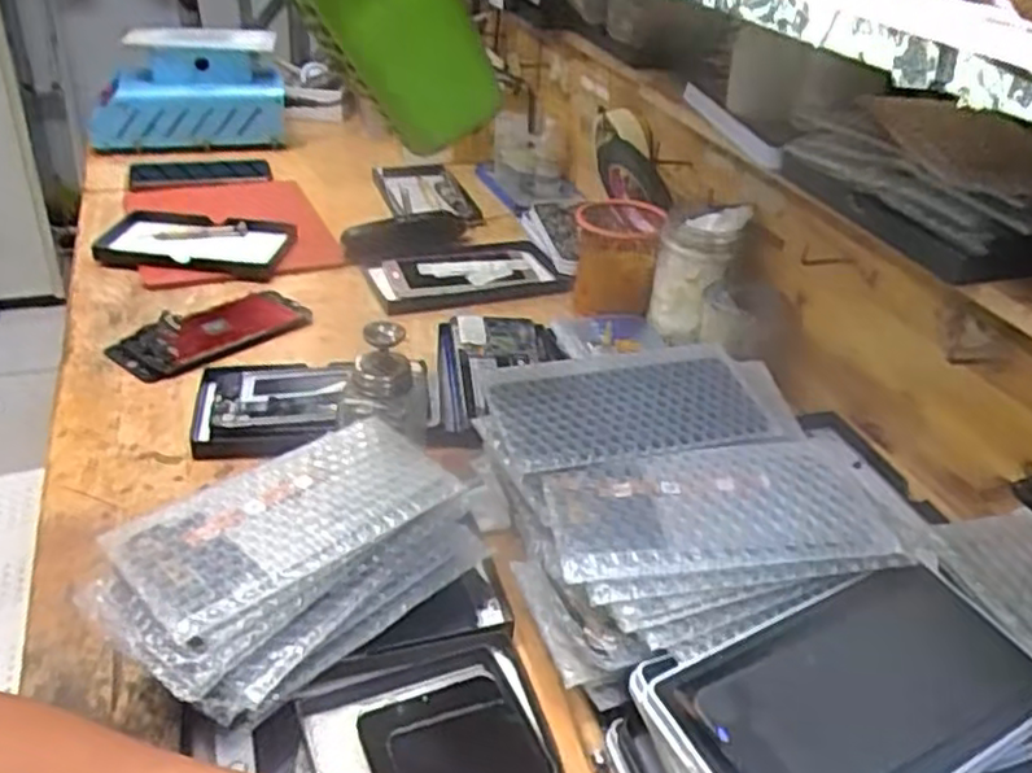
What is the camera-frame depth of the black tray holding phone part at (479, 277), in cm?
89.3
